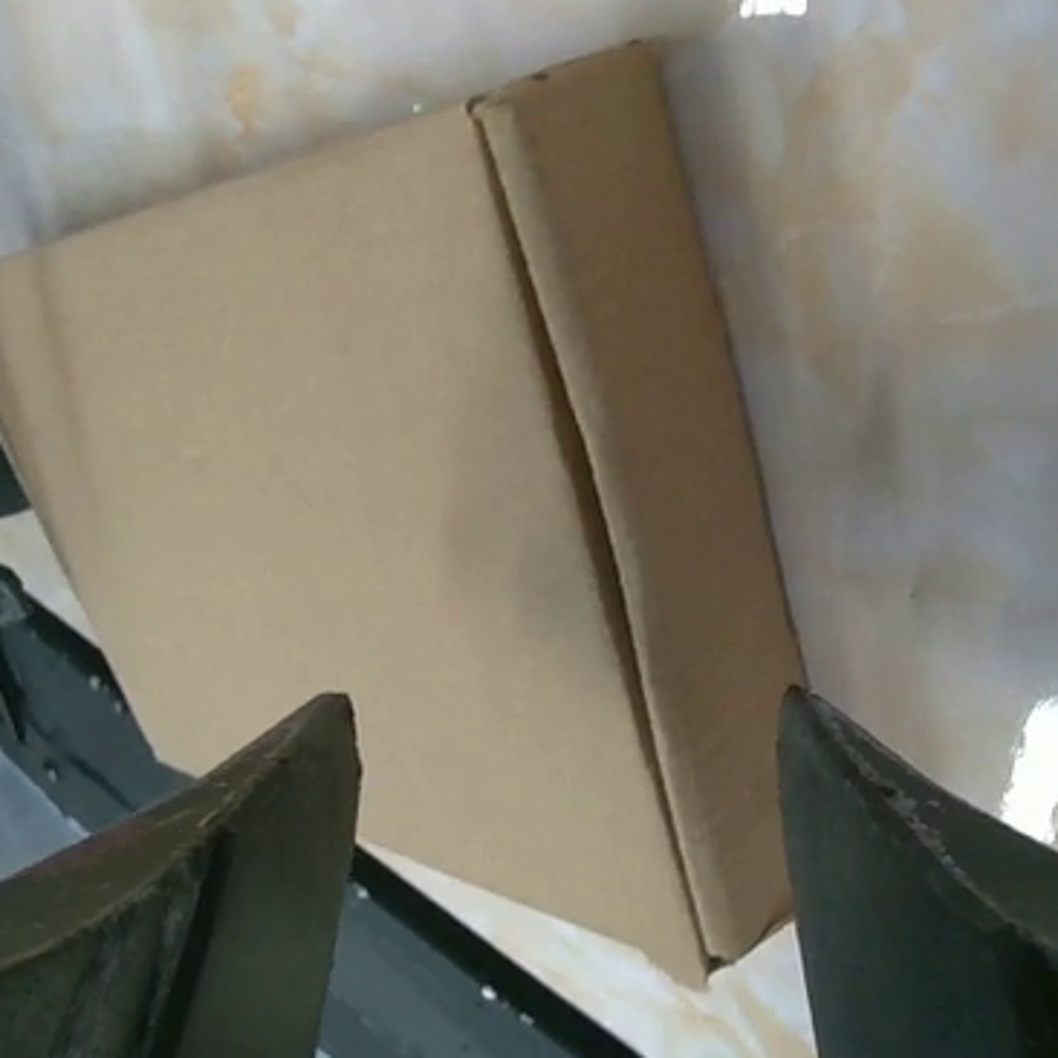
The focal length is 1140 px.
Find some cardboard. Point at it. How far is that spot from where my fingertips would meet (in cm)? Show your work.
Where the fingertips would meet: pixel (570, 718), depth ≈ 14.9 cm
Cardboard: pixel (377, 423), depth ≈ 16.9 cm
Forward = object depth − fingertip depth = 16.9 − 14.9 = 2.0 cm
Right of the fingertips ≈ -2.9 cm
Down from the fingertips ≈ -4.1 cm
Distance = √(forward² + right² + down²) = √(2.0² + (-2.9)² + (-4.1)²) = 5.4 cm
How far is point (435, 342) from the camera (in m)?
0.152
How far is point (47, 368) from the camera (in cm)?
24.0
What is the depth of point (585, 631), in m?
0.158
